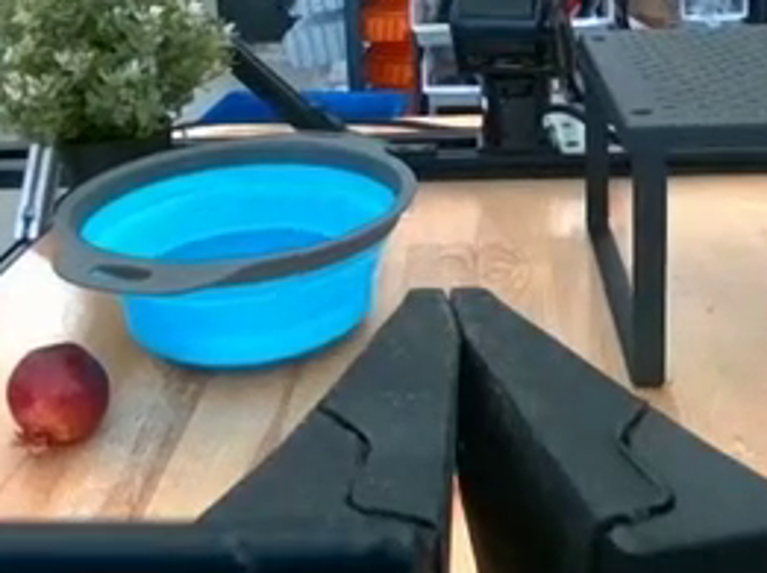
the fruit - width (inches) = 1.7
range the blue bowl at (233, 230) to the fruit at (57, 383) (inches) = 7.4
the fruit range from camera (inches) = 17.4
